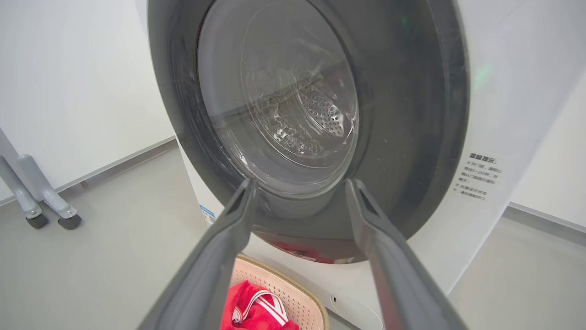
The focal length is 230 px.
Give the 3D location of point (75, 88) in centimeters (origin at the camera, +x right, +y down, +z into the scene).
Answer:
(-76.4, -26.4, 77.6)

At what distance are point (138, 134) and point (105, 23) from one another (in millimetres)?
446

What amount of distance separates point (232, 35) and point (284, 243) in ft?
1.066

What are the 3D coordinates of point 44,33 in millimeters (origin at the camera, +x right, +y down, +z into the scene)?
(-767, -404, 657)

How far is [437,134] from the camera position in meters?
0.172

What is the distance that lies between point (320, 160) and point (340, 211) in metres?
0.083

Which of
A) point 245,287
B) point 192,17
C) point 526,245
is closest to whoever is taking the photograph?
point 192,17

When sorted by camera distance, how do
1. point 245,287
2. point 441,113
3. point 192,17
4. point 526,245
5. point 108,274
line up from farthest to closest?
point 526,245 > point 108,274 > point 245,287 > point 192,17 > point 441,113

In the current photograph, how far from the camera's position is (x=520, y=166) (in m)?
0.184

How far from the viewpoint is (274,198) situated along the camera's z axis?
37.6 centimetres

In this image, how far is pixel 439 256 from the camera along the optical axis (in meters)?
0.267

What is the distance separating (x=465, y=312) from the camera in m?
0.503

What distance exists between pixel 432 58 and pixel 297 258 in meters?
0.401

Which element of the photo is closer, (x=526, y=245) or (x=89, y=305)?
(x=89, y=305)

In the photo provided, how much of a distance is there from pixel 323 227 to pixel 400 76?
209 millimetres

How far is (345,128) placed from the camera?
0.935 feet

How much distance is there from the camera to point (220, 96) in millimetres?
394

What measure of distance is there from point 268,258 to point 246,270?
0.194 ft

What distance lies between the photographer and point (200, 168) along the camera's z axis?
439mm

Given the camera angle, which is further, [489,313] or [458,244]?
[489,313]

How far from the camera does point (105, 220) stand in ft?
2.492

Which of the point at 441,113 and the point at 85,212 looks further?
the point at 85,212

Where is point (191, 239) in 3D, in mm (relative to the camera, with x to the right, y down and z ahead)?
(-300, 229, 683)
